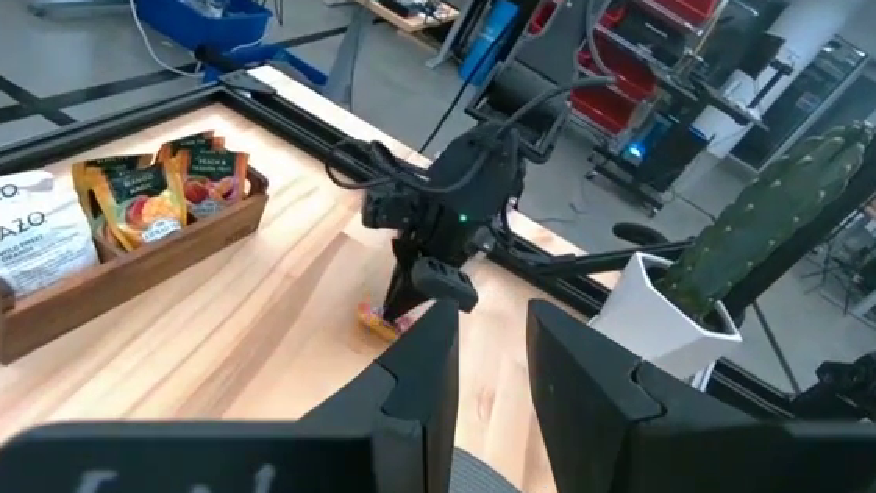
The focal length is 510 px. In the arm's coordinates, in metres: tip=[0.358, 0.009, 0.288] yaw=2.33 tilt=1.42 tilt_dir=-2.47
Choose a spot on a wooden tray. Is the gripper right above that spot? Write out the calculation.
Wooden tray: at (10, 325)
Spot straight below the gripper: below the image
Offset right in the image ≈ -0.189 m
Offset up in the image ≈ 0.157 m
Image right, in the arm's axes = (cos(yaw), sin(yaw)) = (cos(2.33), sin(2.33)) = (-0.688, 0.725)
Image up, in the arm's axes = (-sin(yaw), cos(yaw)) = (-0.725, -0.688)
Move = offset right × image right + offset up × image up = -0.189 × (-0.688, 0.725) + 0.157 × (-0.725, -0.688) = (0.016, -0.245) m
Goal = tip + move = (0.358, 0.009) + (0.016, -0.245) = (0.374, -0.236) m
Distance to move = √(0.016² + (-0.245)²) = 0.246 m
Lined up (within 0.02 m)? 0.246 ≥ 0.02, so no
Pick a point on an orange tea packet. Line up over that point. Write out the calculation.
Orange tea packet: at (203, 141)
Spot straight below the gripper: below the image
Offset right in the image ≈ -0.172 m
Offset up in the image ≈ 0.366 m
Image right, in the arm's axes = (cos(yaw), sin(yaw)) = (cos(2.33), sin(2.33)) = (-0.688, 0.725)
Image up, in the arm's axes = (-sin(yaw), cos(yaw)) = (-0.725, -0.688)
Move = offset right × image right + offset up × image up = -0.172 × (-0.688, 0.725) + 0.366 × (-0.725, -0.688) = (-0.147, -0.377) m
Goal = tip + move = (0.358, 0.009) + (-0.147, -0.377) = (0.211, -0.368) m
Distance to move = √((-0.147)² + (-0.377)²) = 0.405 m
Already lined up (within 0.02 m)? 0.405 ≥ 0.02, so no
